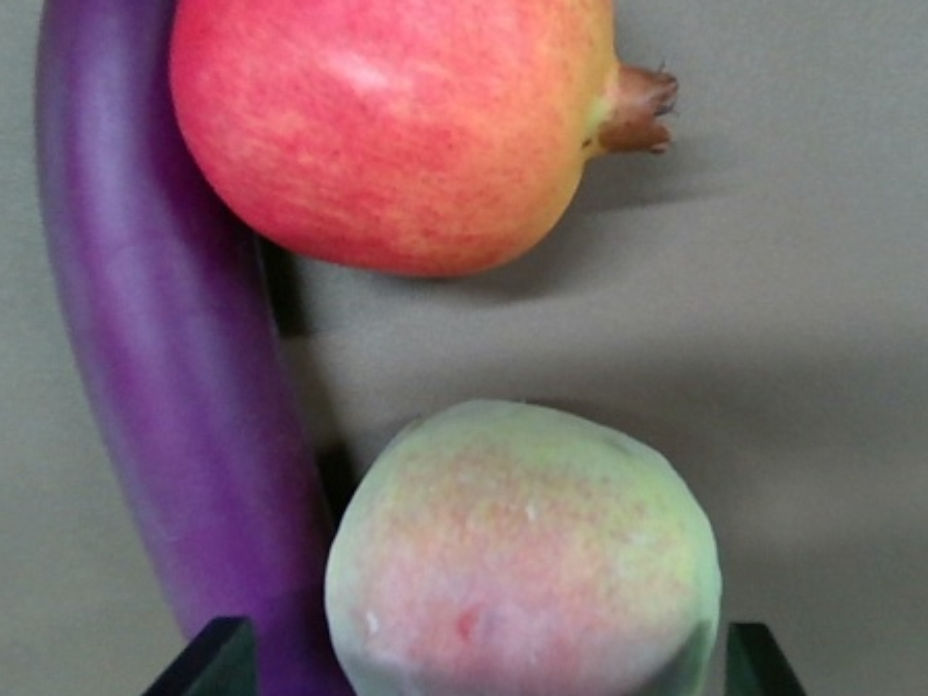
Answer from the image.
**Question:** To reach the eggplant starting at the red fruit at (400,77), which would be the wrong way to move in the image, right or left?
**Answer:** right

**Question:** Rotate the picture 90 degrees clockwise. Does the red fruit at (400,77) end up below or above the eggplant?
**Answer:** below

